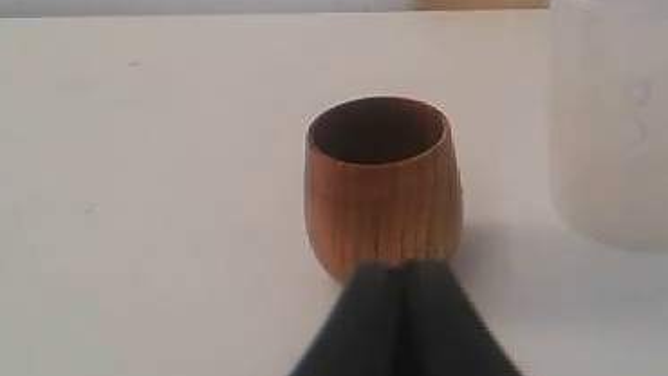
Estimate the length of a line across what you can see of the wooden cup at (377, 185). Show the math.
Real span: about 6.8 cm
Opposite edges: (305, 199), (457, 171)
Span in the image = sqrt((457 - 305)^2 + (199 - 171)^2) = 155 px
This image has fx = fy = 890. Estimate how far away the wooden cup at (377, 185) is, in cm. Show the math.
Distance from the camera = focal length * real span / span in the image = 890 * 6.8 / 155 = 39.0 cm
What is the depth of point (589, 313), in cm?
40.4
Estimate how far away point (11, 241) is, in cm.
47.9
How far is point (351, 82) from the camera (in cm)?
63.1
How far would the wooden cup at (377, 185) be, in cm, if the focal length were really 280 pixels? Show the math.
Distance from the camera = focal length * real span / span in the image = 280 * 6.8 / 155 = 12.3 cm
